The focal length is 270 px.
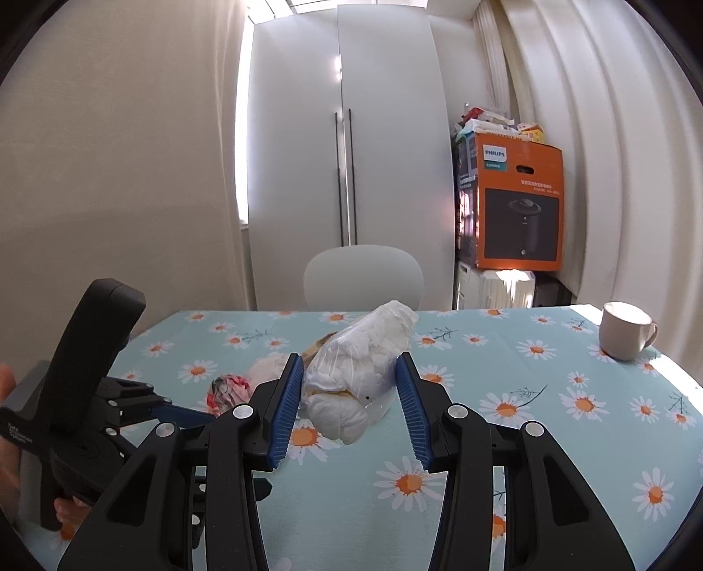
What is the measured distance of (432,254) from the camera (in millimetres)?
1221

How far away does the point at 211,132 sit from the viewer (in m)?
0.69

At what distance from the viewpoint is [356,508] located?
148mm

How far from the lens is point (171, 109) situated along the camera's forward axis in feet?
1.57

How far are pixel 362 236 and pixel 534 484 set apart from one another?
1215 mm

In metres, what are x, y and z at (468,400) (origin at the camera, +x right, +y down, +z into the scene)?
(0.131, 0.115, 0.252)

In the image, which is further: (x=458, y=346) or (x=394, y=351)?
(x=458, y=346)

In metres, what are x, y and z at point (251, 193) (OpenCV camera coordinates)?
(-0.459, -0.495, 1.217)

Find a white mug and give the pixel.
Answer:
[626, 330]

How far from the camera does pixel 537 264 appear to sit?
0.91m

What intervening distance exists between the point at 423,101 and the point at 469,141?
13.54 inches

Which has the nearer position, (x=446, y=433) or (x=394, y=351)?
(x=446, y=433)

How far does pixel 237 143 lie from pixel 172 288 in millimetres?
958

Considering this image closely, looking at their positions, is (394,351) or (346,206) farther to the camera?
(346,206)

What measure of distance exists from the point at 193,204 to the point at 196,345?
0.43 metres

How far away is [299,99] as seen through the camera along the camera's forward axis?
41.49 inches

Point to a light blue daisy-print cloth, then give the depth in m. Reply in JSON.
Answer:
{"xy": [505, 365], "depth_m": 0.303}

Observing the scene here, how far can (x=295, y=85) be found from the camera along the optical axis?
3.390 ft

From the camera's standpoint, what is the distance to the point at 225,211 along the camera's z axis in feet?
2.64
